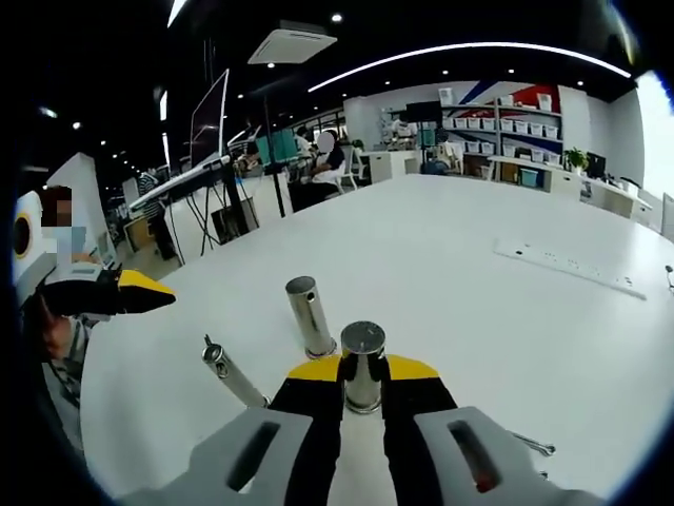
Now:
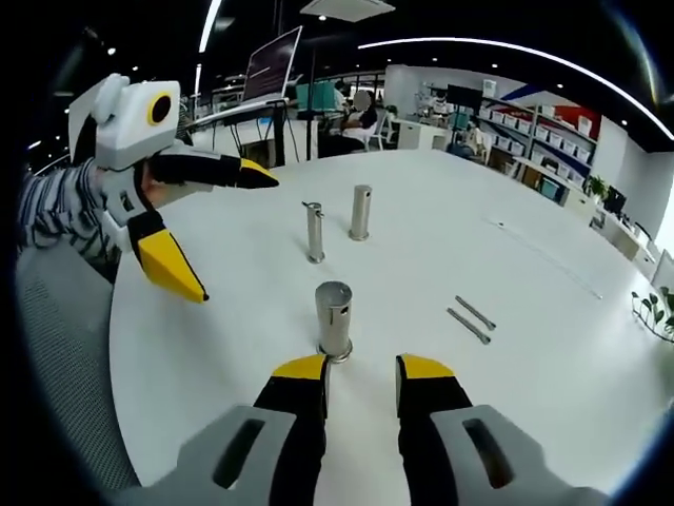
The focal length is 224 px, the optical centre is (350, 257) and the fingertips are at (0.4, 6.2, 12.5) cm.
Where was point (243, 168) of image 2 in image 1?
[122, 287]
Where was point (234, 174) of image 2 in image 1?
[118, 296]
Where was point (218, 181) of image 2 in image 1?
[107, 310]
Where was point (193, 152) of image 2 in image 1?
[74, 274]
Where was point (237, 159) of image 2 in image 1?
[115, 276]
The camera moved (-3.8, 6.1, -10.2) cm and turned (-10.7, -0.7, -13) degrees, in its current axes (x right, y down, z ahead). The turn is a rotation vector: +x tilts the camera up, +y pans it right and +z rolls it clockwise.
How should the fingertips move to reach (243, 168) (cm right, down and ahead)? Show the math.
Match in image 1: (122, 287)
Lens distortion: too large to triangulate
Depth ~ 18.5 cm
Right of the camera ~ -10.3 cm
Down from the camera ~ -8.6 cm
Offset = (right, down, depth) - fingertips = (-10.3, -8.6, 18.5) - (0.4, 6.2, 12.5) = (-10.7, -14.8, 6.0) cm
Between the fingers? no
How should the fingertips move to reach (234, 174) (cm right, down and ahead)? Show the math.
Match in image 1: (118, 296)
Lens distortion: too large to triangulate
Depth ~ 18.2 cm
Right of the camera ~ -11.1 cm
Down from the camera ~ -7.9 cm
Offset = (right, down, depth) - fingertips = (-11.1, -7.9, 18.2) - (0.4, 6.2, 12.5) = (-11.5, -14.1, 5.7) cm
Between the fingers? no
